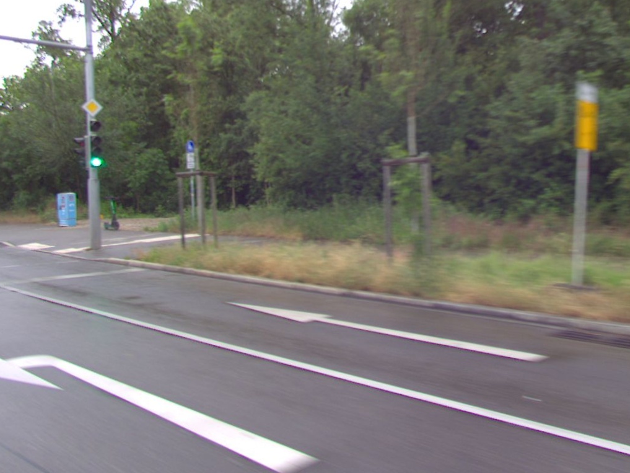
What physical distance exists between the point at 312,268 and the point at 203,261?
124 inches

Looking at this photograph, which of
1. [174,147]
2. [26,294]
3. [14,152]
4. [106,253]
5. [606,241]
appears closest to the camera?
[26,294]

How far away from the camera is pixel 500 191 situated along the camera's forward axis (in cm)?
1586

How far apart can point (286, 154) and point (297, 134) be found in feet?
7.55

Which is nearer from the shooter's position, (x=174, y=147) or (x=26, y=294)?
(x=26, y=294)

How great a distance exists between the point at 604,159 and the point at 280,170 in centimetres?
1111

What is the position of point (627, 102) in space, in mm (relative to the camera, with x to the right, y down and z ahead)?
(7317, -3023, 13641)

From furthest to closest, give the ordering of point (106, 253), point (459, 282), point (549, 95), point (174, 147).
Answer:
1. point (174, 147)
2. point (106, 253)
3. point (549, 95)
4. point (459, 282)

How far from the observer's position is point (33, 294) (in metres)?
10.6

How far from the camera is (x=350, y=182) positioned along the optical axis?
18.9m

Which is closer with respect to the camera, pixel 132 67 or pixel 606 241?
pixel 606 241

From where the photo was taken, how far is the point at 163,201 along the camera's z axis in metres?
37.8

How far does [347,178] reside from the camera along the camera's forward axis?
1890 cm

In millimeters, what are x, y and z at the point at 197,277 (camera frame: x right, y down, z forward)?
(-2255, 759, 12495)

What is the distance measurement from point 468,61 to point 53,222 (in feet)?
73.6

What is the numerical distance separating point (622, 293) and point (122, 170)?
34390mm

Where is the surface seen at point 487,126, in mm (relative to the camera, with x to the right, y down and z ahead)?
(4798, -2961, 16578)

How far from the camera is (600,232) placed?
13046 mm

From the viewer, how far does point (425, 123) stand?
18.9 metres

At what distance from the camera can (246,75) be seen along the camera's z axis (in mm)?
31416

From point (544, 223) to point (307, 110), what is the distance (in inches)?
447

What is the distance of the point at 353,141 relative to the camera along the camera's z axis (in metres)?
18.2

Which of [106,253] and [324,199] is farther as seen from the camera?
[324,199]
